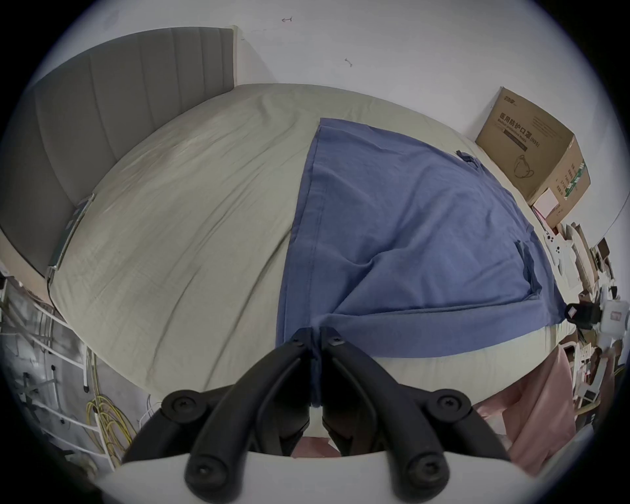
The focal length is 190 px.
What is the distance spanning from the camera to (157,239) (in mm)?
151

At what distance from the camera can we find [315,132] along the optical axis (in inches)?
12.29

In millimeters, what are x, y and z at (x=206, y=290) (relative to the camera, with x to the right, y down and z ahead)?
(-87, 30, 132)

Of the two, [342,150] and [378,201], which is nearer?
[378,201]

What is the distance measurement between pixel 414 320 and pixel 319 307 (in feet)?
0.261

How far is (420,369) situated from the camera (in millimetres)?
119

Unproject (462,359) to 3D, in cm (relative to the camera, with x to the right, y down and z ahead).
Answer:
(14.0, 10.2, 12.2)

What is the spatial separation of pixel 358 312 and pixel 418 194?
202 millimetres

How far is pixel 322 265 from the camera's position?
15.4cm

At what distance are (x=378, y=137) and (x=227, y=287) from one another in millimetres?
376

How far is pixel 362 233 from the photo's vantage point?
181mm

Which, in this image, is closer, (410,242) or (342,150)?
(410,242)

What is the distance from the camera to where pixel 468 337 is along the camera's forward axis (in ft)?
0.428

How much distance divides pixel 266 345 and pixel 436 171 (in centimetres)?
39.0

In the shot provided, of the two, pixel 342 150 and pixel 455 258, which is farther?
pixel 342 150

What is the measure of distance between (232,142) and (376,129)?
0.969ft

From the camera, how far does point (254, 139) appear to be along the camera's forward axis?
0.274m

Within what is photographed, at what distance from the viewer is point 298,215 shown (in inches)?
7.24

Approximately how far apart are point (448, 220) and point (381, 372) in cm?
23.6

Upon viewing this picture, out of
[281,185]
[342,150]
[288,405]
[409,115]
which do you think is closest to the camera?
[288,405]

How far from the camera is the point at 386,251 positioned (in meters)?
0.171

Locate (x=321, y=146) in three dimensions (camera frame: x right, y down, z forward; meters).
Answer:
(0.010, -0.171, 0.271)

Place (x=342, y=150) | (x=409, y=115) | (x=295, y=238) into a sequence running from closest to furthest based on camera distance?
(x=295, y=238) < (x=342, y=150) < (x=409, y=115)
